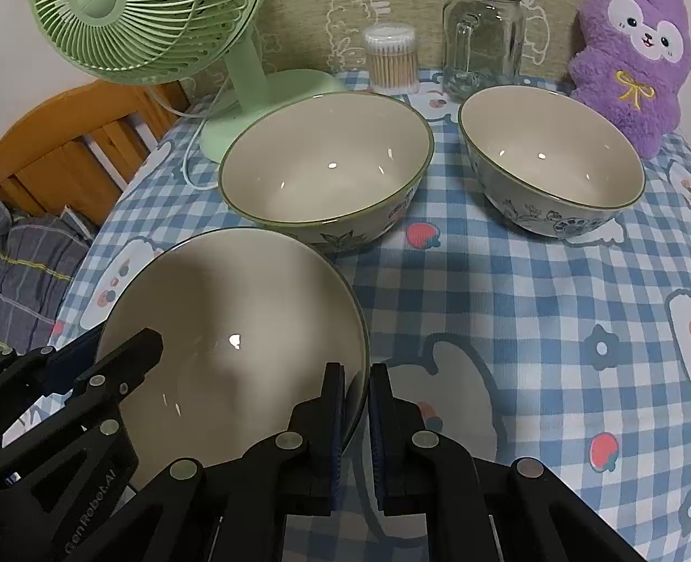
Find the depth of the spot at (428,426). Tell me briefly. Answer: The depth of the spot at (428,426) is 16.0 cm.
